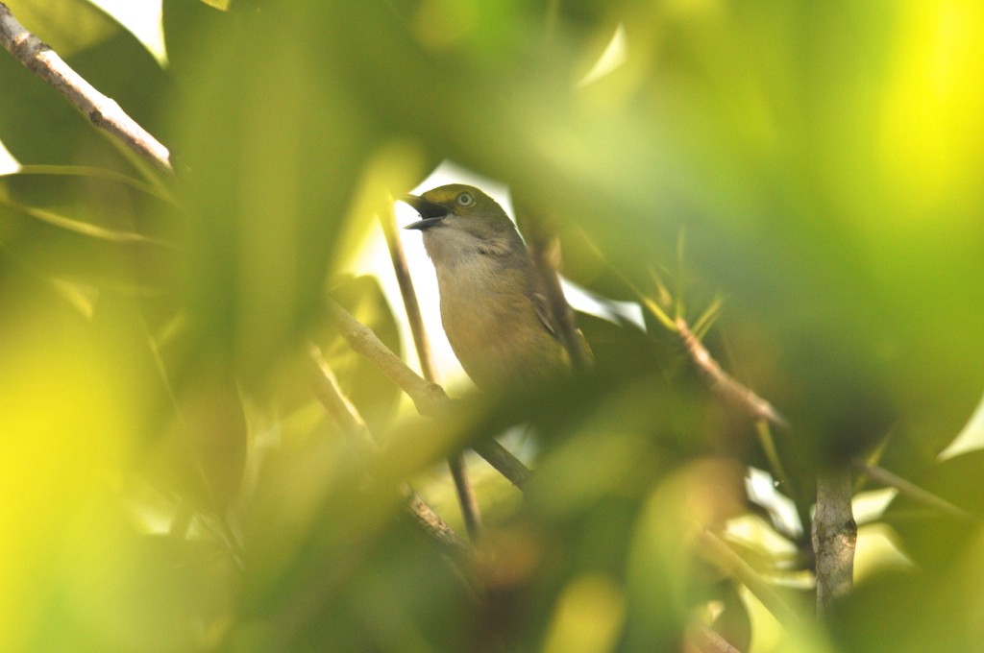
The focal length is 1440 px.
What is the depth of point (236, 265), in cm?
12.5
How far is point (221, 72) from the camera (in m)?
0.126
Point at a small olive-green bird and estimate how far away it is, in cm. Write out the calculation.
Position in the image: (487, 290)
Edges: (442, 186), (528, 386)
Span in pixels = sqrt((528 - 442)**2 + (386 - 186)**2) = 218 px
True span ~ 5.4 cm
Depth = focal length * true span / span in pixels = 1440 * 5.4 / 218 = 35.7 cm
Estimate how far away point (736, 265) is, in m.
0.119
